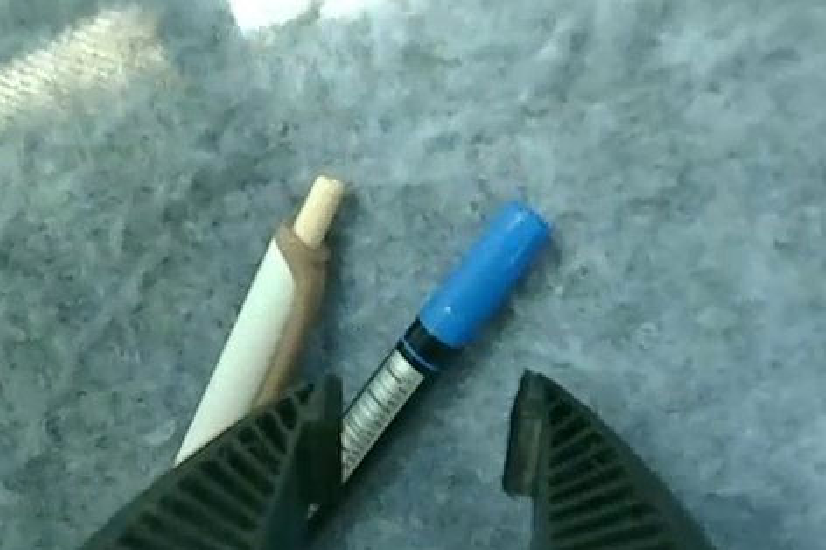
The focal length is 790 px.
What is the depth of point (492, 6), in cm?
13.2
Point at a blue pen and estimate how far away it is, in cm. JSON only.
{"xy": [457, 302], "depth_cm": 13.1}
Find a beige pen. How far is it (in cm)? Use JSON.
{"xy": [263, 340], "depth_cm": 14.1}
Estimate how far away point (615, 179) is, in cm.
13.1
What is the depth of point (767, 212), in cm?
12.6
